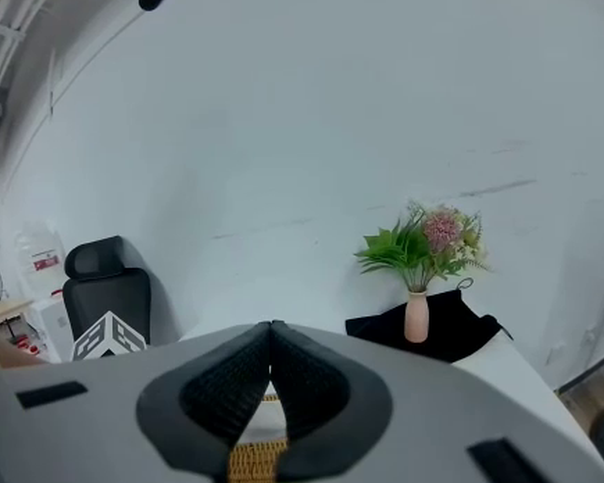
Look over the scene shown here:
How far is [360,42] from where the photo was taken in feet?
1.373

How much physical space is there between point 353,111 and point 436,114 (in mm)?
219

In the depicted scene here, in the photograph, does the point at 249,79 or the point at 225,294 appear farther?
the point at 225,294

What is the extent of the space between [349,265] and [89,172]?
3.833 ft

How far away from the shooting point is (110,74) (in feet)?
1.726

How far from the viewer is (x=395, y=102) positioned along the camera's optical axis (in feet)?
1.480

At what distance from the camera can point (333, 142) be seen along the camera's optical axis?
0.501 m

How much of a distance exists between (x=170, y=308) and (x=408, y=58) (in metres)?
1.135

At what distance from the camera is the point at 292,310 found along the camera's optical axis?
625 millimetres

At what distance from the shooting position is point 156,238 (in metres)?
0.652

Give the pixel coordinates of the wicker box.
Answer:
[252,465]

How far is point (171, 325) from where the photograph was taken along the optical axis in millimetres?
731

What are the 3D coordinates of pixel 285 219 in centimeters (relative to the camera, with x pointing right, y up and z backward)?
(-4.5, 5.8, -56.8)

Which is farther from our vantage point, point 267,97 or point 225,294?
point 225,294

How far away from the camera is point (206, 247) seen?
24.59 inches

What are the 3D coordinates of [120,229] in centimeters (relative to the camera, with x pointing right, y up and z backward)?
(-74.5, 3.2, -67.8)

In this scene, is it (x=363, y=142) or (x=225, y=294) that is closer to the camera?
(x=363, y=142)

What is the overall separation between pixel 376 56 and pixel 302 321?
77.9 cm
